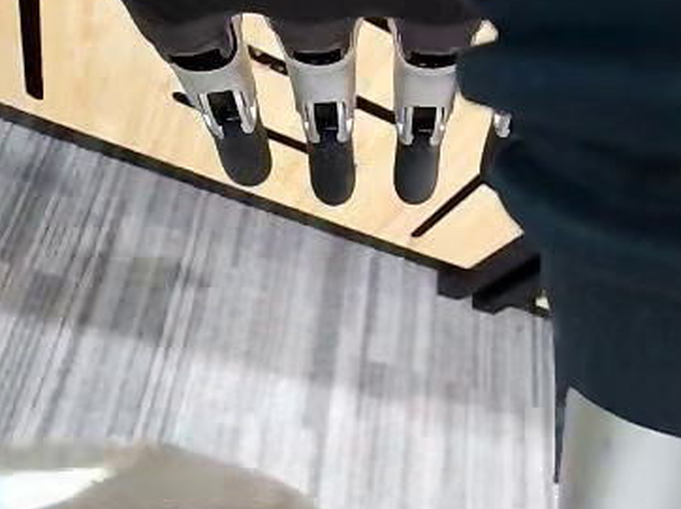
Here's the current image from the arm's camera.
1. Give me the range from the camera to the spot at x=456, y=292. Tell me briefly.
The distance from the camera to the spot at x=456, y=292 is 0.806 meters.
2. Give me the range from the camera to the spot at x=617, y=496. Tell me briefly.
The distance from the camera to the spot at x=617, y=496 is 0.071 meters.
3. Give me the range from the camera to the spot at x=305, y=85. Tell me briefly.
The distance from the camera to the spot at x=305, y=85 is 0.157 meters.
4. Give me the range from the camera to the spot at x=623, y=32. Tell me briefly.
The distance from the camera to the spot at x=623, y=32 is 0.056 meters.
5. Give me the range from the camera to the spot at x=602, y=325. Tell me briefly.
The distance from the camera to the spot at x=602, y=325 is 0.068 meters.
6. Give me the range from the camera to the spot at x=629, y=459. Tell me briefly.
The distance from the camera to the spot at x=629, y=459 is 0.069 meters.
